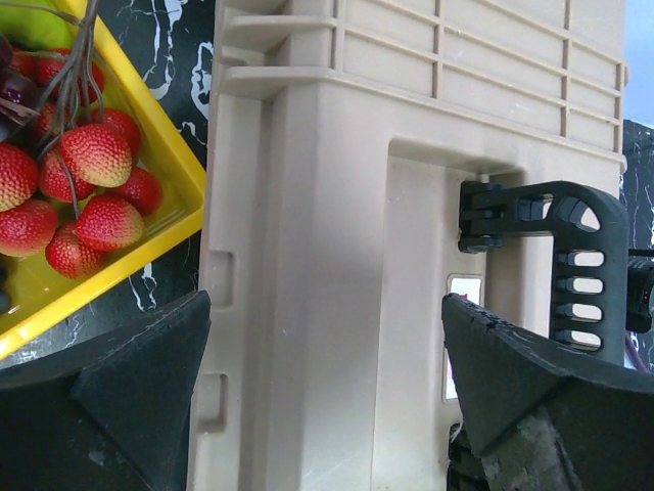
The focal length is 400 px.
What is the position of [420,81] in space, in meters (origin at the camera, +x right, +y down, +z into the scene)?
(0.037, -0.068, 0.162)

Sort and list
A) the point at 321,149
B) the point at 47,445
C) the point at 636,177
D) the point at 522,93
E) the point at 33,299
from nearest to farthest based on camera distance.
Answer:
the point at 47,445
the point at 321,149
the point at 522,93
the point at 33,299
the point at 636,177

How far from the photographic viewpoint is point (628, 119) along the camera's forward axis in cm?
61.7

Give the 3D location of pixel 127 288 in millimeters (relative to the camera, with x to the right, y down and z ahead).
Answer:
(-157, 31, 309)

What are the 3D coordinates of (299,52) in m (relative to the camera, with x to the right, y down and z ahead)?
(-0.011, -0.072, 0.145)

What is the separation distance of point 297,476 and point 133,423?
6.9 centimetres

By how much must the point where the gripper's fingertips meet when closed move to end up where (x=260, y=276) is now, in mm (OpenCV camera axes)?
(-25, -8, 8)

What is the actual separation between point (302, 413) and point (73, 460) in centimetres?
7.9

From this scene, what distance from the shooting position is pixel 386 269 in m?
0.176

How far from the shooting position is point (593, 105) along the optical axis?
0.214 m

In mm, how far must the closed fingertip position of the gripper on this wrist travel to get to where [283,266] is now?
20

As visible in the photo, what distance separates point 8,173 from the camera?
0.695 feet

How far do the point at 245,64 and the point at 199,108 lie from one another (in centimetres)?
19.7

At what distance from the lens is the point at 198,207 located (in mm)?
295

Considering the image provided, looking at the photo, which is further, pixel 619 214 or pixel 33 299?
pixel 33 299

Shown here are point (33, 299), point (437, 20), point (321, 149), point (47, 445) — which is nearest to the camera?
point (47, 445)

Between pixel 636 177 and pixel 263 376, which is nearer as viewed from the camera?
pixel 263 376

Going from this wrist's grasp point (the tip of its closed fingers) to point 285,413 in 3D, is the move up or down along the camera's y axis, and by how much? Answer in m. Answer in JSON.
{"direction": "down", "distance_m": 0.039}

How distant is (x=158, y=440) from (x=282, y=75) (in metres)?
0.124

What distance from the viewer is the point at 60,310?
0.235m

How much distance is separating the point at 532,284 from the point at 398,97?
11.0 centimetres

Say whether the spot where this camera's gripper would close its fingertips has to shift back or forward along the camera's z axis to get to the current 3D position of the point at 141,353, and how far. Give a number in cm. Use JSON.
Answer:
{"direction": "back", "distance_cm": 5.2}

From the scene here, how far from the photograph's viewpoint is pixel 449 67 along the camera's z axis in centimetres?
16.8

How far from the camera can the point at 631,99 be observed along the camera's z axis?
0.545m

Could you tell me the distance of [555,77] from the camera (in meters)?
0.201

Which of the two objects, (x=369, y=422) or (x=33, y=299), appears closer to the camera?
(x=369, y=422)

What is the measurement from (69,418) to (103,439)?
0.045 feet
